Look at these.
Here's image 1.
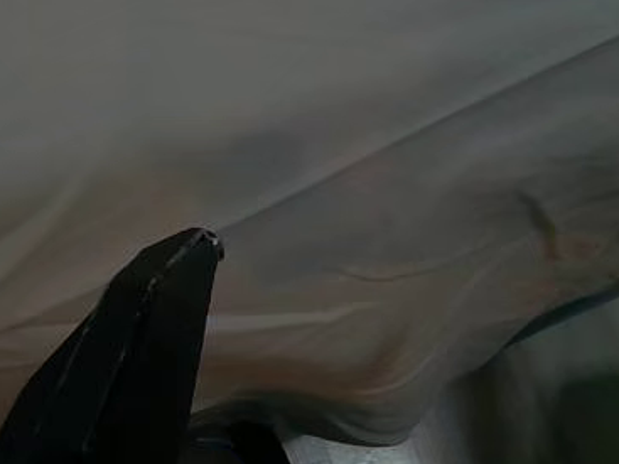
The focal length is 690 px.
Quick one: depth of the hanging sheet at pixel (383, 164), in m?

0.181 m

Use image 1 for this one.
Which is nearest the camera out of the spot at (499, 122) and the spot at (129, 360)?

the spot at (129, 360)

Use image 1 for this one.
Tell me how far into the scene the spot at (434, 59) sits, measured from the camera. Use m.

0.174 m

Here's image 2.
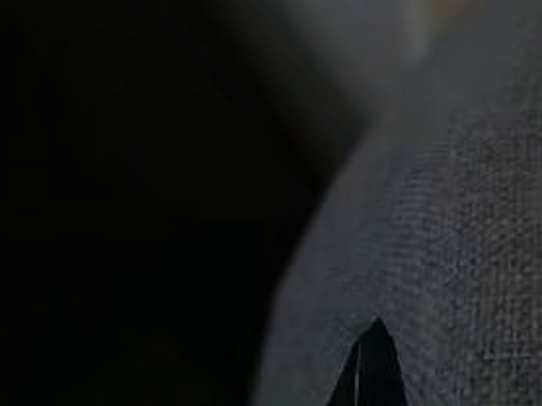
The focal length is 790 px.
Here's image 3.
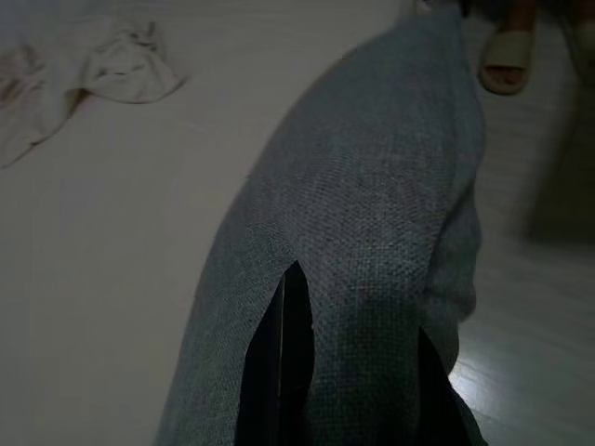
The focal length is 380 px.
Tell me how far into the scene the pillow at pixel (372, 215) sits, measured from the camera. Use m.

0.088 m

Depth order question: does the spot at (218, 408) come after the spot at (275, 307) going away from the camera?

yes

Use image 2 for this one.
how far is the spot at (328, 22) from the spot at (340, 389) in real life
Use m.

0.814 m

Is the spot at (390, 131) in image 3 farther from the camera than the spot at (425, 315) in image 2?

yes

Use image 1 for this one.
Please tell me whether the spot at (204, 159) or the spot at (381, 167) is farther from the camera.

the spot at (381, 167)

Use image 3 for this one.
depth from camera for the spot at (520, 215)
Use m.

0.831 m

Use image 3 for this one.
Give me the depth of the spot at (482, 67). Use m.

0.959 m

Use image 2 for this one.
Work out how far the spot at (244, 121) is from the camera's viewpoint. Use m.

0.898 m

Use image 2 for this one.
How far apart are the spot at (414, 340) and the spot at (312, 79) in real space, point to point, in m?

0.849 m

